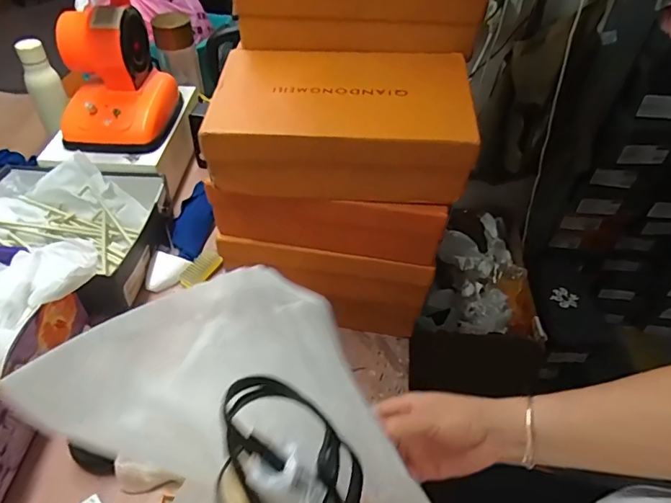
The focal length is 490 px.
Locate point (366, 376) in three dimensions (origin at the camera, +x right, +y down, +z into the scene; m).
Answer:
(0.044, 0.180, 0.708)

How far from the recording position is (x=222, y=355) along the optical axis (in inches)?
10.89

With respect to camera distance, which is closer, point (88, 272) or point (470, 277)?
point (88, 272)

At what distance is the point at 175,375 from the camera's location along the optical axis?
0.28m

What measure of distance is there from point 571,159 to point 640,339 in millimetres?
766

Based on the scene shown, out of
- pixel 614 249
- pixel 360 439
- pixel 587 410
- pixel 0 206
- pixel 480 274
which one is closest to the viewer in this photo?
pixel 360 439

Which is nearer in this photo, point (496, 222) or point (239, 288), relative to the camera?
point (239, 288)

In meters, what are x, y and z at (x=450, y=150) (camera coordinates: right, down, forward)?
(0.113, -0.100, 0.493)

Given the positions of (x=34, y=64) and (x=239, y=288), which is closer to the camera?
(x=239, y=288)

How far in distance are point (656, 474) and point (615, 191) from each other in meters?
1.02

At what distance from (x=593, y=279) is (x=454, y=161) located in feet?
3.98

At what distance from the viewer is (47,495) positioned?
1.880 feet

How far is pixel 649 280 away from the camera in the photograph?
1489 mm

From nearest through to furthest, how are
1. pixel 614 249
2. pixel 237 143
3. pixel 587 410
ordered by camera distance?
pixel 587 410
pixel 237 143
pixel 614 249

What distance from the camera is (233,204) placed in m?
0.58

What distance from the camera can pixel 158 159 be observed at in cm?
86.7

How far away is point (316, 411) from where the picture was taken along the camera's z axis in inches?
10.56

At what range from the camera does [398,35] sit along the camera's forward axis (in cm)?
59.0

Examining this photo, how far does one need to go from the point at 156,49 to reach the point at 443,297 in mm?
879

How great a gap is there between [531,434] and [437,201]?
25.1cm

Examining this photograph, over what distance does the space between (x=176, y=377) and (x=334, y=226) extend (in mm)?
346

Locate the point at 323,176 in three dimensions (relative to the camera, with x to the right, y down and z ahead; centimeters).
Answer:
(-1.3, -8.2, 53.6)

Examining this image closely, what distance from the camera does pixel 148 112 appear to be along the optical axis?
2.926 ft
